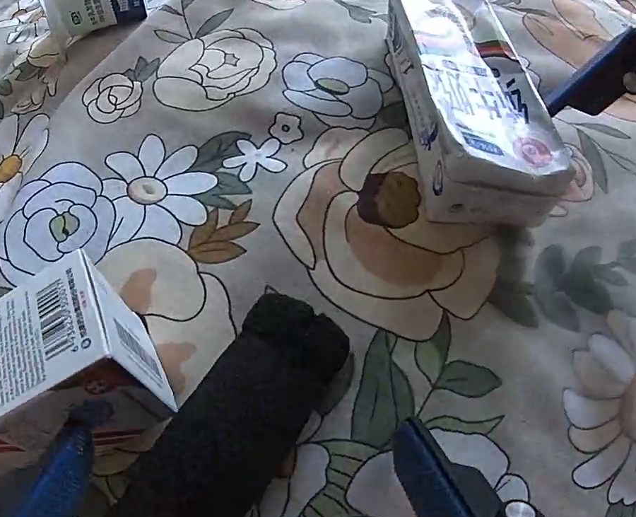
<question>Determine whether the big bedspread at (417, 293) or the black foam roll at (236, 442) is closer to the camera.</question>
<answer>The black foam roll.</answer>
<question>Which is further into the scene, the small barcoded box at (51, 358) or the spot at pixel (437, 220)?</question>
<answer>The spot at pixel (437, 220).</answer>
<question>Estimate the camera's range to the floral bedspread at (382, 293).</question>
<answer>~14.6 cm.</answer>
